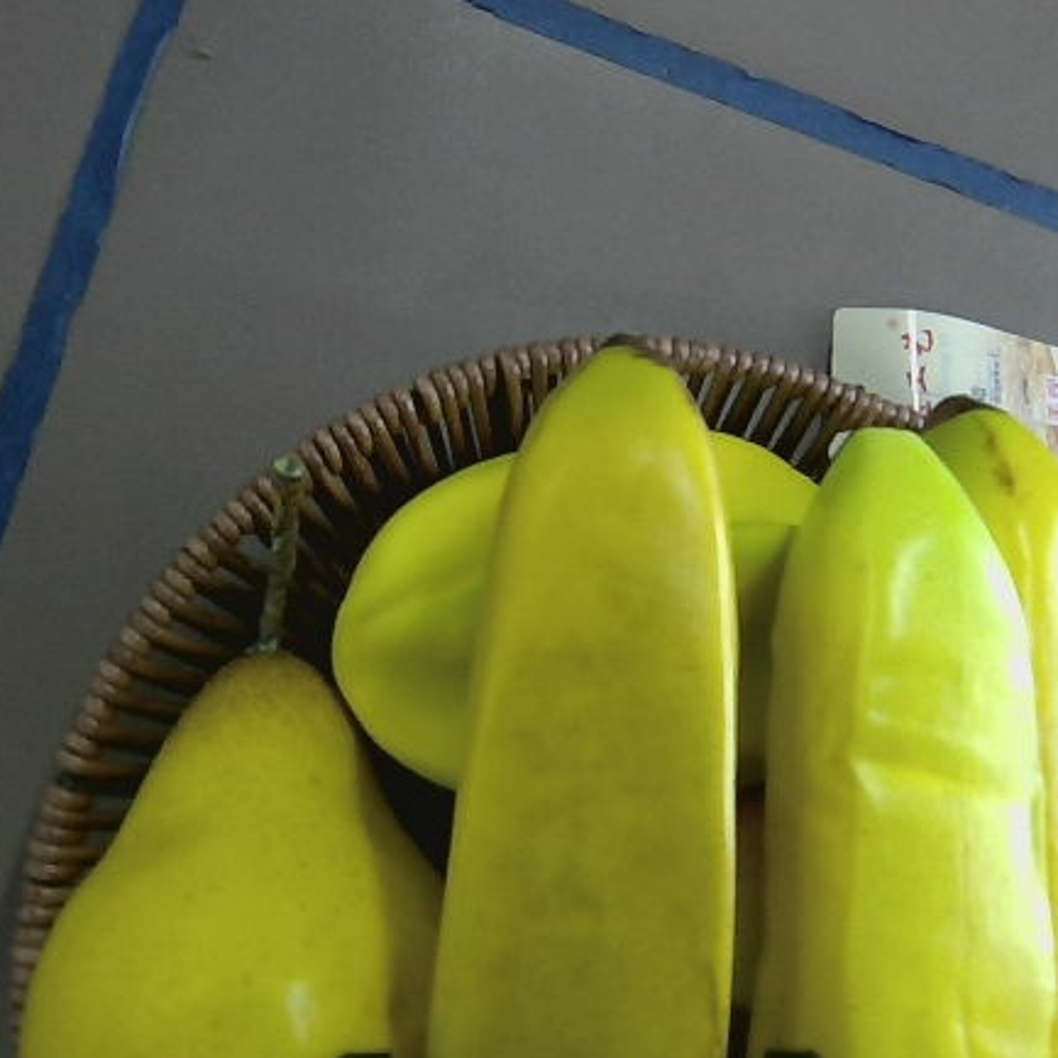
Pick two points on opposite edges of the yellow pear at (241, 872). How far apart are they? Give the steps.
Actual size ≈ 5.4 cm
Edges: (94, 872), (431, 872)
Size in the image = 431 − 94 = 337 px
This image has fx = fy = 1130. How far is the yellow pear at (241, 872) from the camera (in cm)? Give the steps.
Distance = focal length × actual size / size in the image = 1130 × 5.4 / 337 = 18.1 cm
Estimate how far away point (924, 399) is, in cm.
27.0
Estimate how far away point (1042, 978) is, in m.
0.15
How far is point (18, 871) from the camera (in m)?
0.23
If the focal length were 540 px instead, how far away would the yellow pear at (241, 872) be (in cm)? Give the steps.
Distance = focal length × actual size / size in the image = 540 × 5.4 / 337 = 8.7 cm
